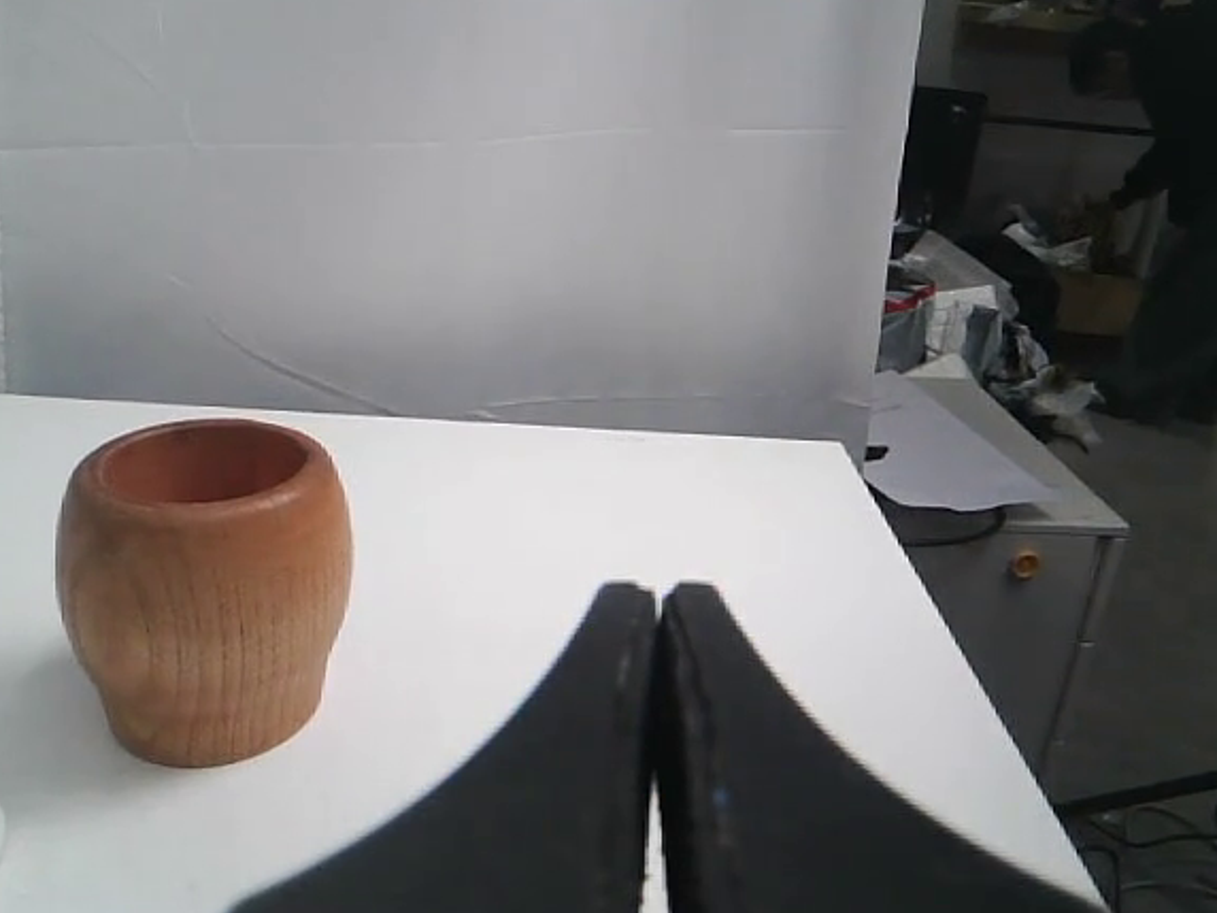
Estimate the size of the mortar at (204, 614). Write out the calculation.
Real span ≈ 13.8 cm
Endpoints: (204, 420), (204, 767)
Span in the image = 767 − 420 = 347 px
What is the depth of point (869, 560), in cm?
60.0
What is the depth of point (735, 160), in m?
0.75
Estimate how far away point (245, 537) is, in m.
0.37
